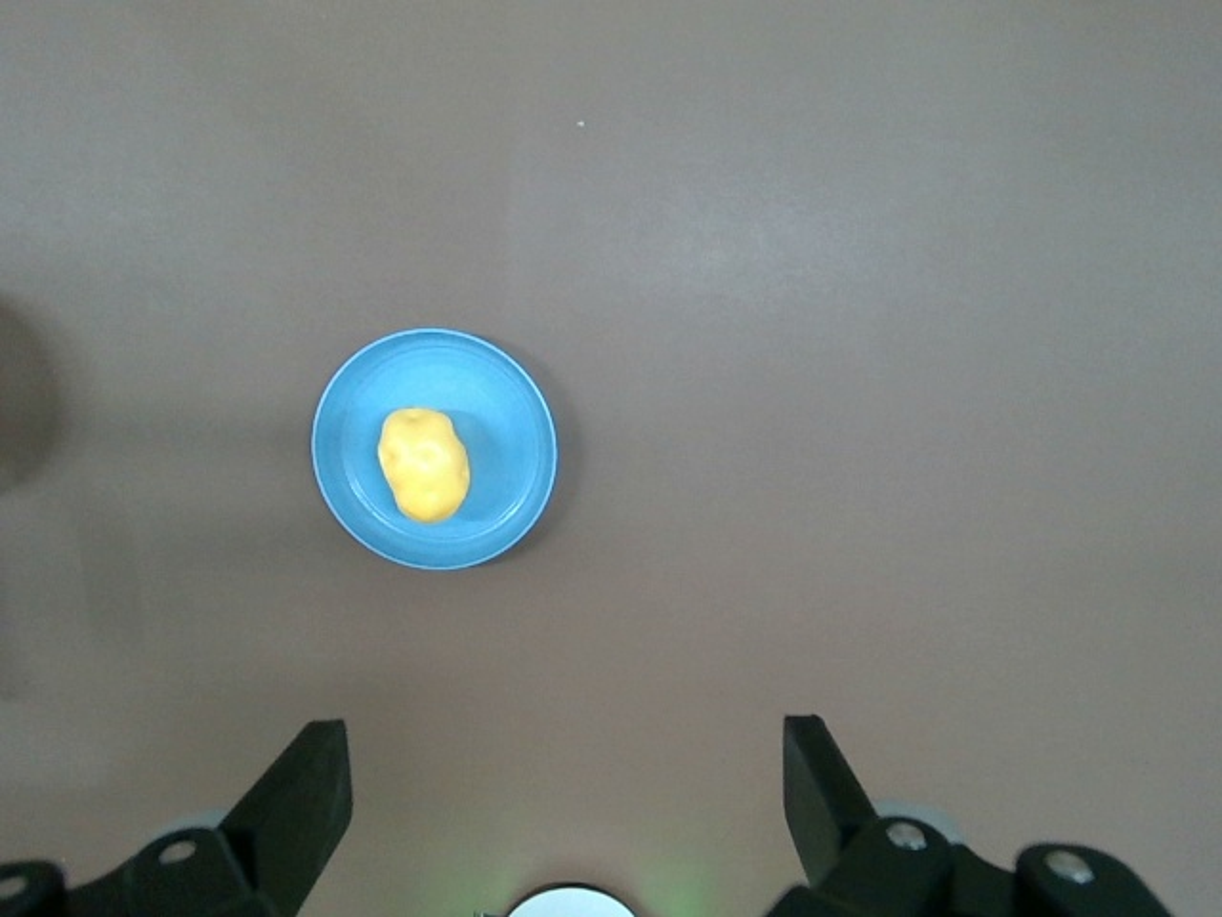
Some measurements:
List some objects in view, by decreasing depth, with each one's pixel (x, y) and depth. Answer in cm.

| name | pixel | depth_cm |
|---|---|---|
| blue plate | [503, 417] | 60.7 |
| yellow potato | [422, 459] | 56.1 |

